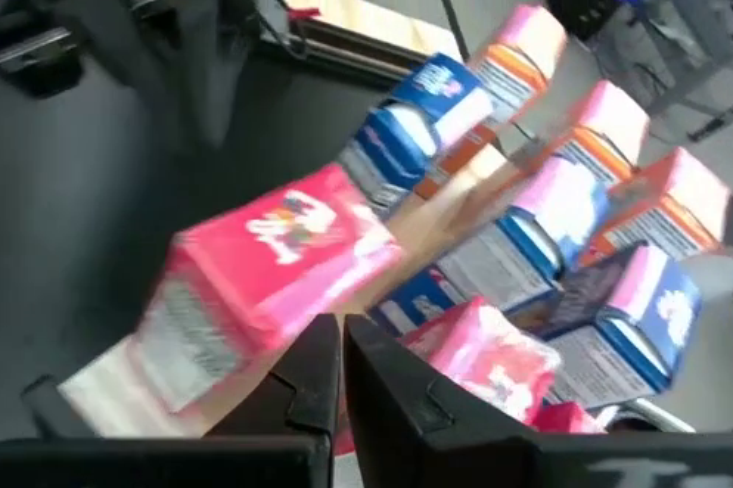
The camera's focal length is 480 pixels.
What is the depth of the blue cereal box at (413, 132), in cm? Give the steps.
Physical size ≈ 3.4 cm
Endpoints: (382, 101), (437, 156)
Size in pixels = √((437 − 382)² + (156 − 101)²) = 78 px
Distance = focal length × physical size / size in pixels = 480 × 3.4 / 78 = 20.9 cm
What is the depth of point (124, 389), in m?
0.23
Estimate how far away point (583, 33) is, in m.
3.08
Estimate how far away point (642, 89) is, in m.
3.03
